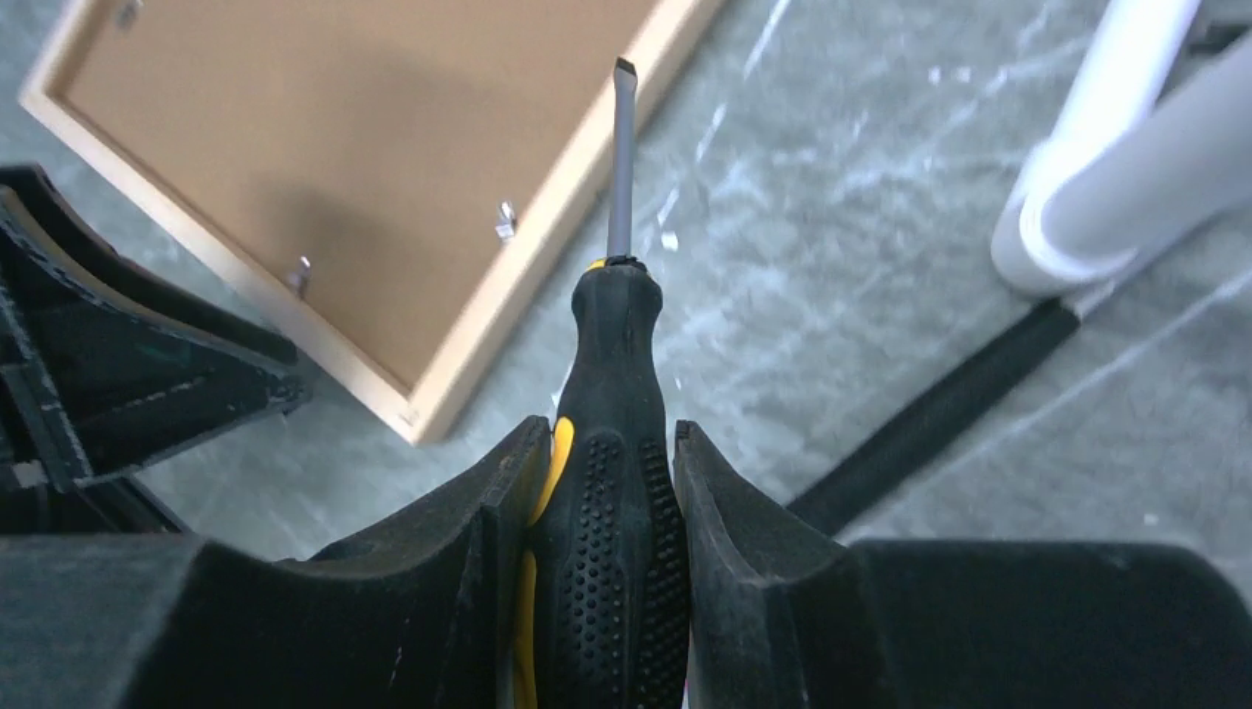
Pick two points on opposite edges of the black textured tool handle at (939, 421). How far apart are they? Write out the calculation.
Real size ≈ 1.9 cm
Opposite edges: (919, 395), (954, 439)
Size in pixels = √((954 - 919)² + (439 - 395)²) = 56 px
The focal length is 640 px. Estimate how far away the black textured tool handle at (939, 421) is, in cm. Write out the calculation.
Distance = focal length · real size / size in pixels = 640 · 1.9 / 56 = 21.7 cm
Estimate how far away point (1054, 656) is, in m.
0.030
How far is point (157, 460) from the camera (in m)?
0.243
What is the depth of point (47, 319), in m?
0.208
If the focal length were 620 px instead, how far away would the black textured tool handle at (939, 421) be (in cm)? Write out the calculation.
Distance = focal length · real size / size in pixels = 620 · 1.9 / 56 = 21.0 cm
